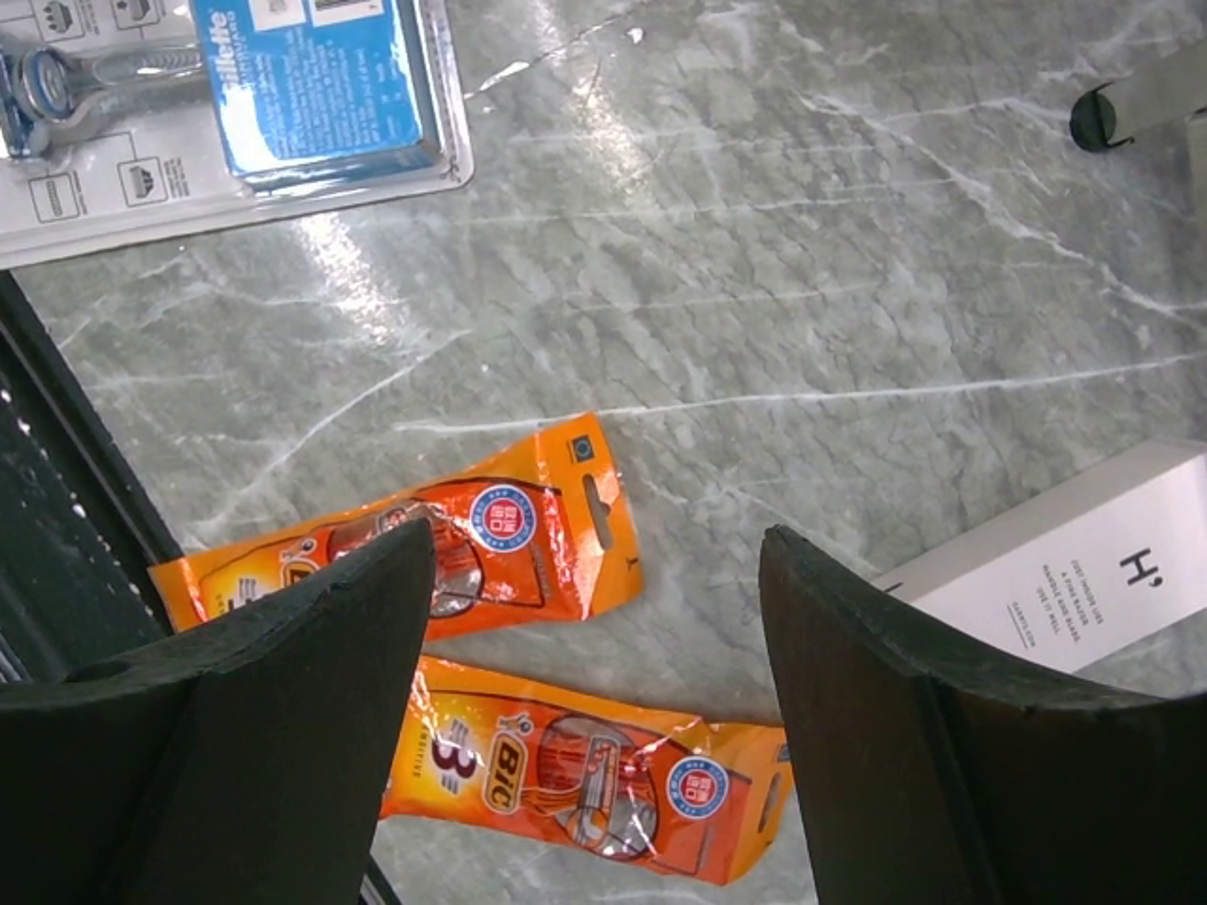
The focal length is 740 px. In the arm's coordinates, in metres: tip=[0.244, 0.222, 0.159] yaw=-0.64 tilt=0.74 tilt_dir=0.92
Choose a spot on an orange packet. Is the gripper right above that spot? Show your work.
Orange packet: pixel (661, 790)
Where the gripper would land: (603, 451)
Gap right in the picture ≈ 0.023 m
Gap up in the picture ≈ -0.138 m
Picture right, in the arm's axes = (cos(yaw), sin(yaw)) = (cos(-0.64), sin(-0.64)) = (0.802, -0.597)
Picture up, in the arm's axes = (-sin(yaw), cos(yaw)) = (0.597, 0.802)
Move = gap right × picture right + gap up × picture up = 0.023 × (0.802, -0.597) + (-0.138) × (0.597, 0.802) = (-0.064, -0.124) m
Target = tip + move = (0.244, 0.222) + (-0.064, -0.124) = (0.180, 0.098) m
Distance to move = √((-0.064)² + (-0.124)²) = 0.140 m
Lined up (within 0.02 m)? 0.140 ≥ 0.02, so no
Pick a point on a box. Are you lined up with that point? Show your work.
Box: pixel (1096, 564)
Where the gripper would land: (603, 451)
Gap right in the picture ≈ 0.183 m
Gap up in the picture ≈ -0.040 m
Picture right, in the arm's axes = (cos(yaw), sin(yaw)) = (cos(-0.64), sin(-0.64)) = (0.802, -0.597)
Picture up, in the arm's axes = (-sin(yaw), cos(yaw)) = (0.597, 0.802)
Move = gap right × picture right + gap up × picture up = 0.183 × (0.802, -0.597) + (-0.040) × (0.597, 0.802) = (0.123, -0.141) m
Target = tip + move = (0.244, 0.222) + (0.123, -0.141) = (0.367, 0.081) m
Distance to move = √(0.123² + (-0.141)²) = 0.187 m
Lined up (within 0.02 m)? 0.187 ≥ 0.02, so no
